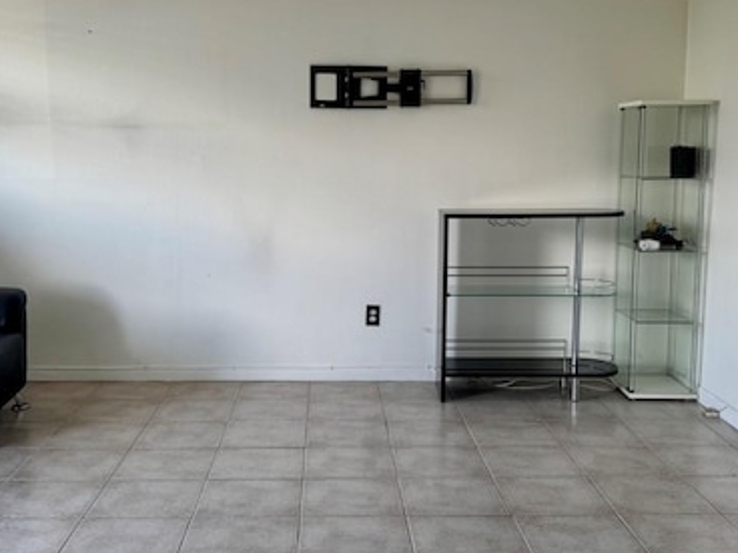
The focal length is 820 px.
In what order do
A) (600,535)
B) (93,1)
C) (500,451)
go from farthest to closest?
(93,1) > (500,451) > (600,535)

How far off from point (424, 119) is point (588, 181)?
0.98m

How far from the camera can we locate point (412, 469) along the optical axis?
341 cm

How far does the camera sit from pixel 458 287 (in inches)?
182

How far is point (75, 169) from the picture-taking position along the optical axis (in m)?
4.46

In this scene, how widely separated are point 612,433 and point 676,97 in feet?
6.34

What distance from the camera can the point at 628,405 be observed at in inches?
170

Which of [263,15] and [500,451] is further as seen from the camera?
[263,15]

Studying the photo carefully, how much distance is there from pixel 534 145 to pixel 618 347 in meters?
1.24

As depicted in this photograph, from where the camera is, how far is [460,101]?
4.49 m

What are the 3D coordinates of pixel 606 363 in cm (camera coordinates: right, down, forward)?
(130, 48, 456)

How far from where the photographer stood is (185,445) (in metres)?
3.66

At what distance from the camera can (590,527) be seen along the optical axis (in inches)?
114

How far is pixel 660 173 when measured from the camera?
4.56m

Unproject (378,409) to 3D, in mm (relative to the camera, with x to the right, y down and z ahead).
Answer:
(44, 676, 4205)

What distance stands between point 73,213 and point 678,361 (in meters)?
3.45

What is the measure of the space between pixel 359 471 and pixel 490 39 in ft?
8.06

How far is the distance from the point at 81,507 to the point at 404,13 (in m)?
2.95

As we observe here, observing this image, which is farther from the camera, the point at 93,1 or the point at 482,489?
the point at 93,1

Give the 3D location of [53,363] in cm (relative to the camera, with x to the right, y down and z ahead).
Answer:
(-177, 49, 460)

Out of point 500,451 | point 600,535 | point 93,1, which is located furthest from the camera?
point 93,1

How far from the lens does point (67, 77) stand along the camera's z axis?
439 cm
